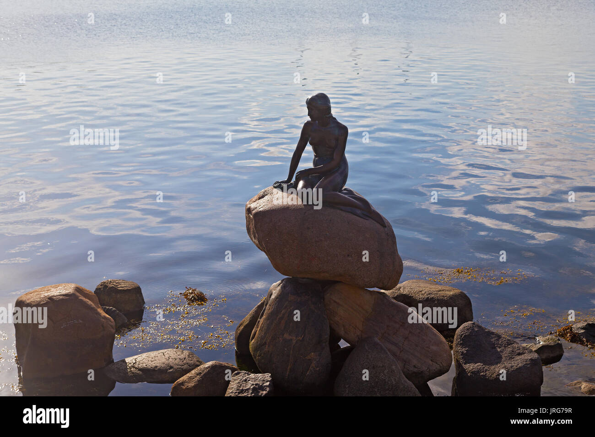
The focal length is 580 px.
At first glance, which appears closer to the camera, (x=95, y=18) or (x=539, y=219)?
(x=539, y=219)

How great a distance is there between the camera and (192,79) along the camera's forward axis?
3572cm

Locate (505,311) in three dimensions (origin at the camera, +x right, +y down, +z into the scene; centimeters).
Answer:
(410, 183, 1147)

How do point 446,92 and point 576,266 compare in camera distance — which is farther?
point 446,92

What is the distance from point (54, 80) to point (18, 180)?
1926 cm

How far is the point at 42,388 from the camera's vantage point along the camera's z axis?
29.6ft

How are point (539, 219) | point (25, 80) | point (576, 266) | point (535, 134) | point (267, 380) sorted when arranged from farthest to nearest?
point (25, 80), point (535, 134), point (539, 219), point (576, 266), point (267, 380)

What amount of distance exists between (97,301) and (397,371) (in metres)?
5.33

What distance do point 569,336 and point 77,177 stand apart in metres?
15.7

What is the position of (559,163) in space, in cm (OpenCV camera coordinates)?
(902, -190, 2012)

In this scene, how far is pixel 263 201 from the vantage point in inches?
383

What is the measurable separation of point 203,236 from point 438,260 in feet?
19.7

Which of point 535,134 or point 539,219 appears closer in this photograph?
point 539,219

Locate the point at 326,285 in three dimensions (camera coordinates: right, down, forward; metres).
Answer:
(0.48, 1.13, 9.88)

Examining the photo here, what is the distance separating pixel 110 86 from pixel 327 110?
27.6 m

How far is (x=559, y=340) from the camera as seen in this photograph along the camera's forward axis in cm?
1021

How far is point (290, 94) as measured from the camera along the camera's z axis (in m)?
30.8

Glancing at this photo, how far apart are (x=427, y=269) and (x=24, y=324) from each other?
8.33 metres

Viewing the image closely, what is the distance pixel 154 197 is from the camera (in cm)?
1792

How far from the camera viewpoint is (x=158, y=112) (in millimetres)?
28188

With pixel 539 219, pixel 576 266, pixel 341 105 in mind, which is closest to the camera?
pixel 576 266

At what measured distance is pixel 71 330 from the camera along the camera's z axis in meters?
9.45

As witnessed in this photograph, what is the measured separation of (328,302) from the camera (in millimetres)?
9633
